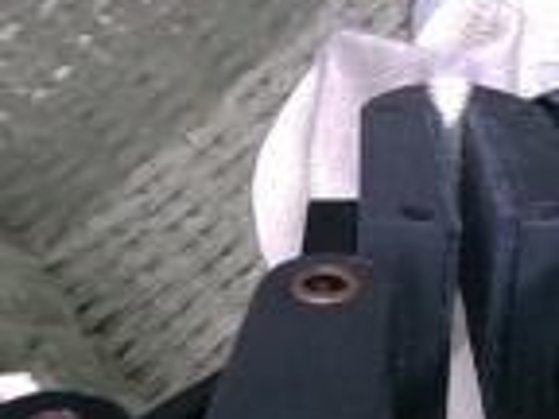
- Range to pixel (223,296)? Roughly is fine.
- approximately 32 centimeters
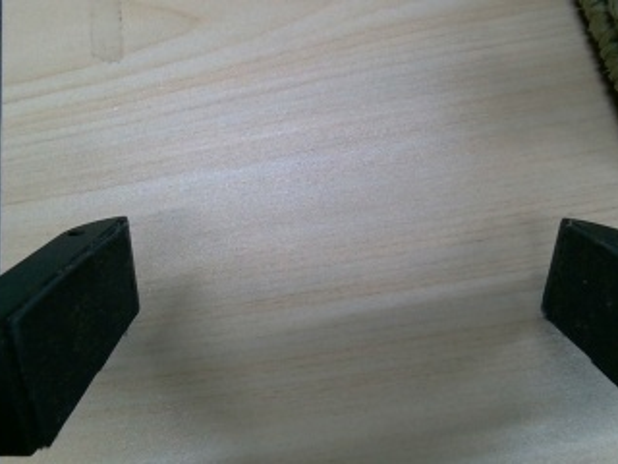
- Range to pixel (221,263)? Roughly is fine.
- approximately 11 centimeters
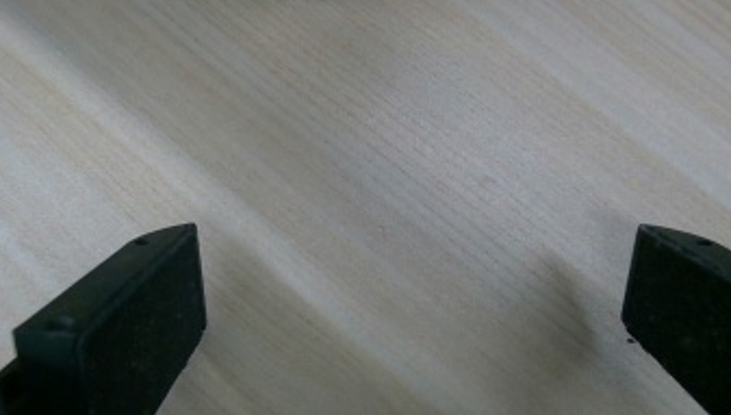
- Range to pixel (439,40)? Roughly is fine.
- approximately 12 centimeters
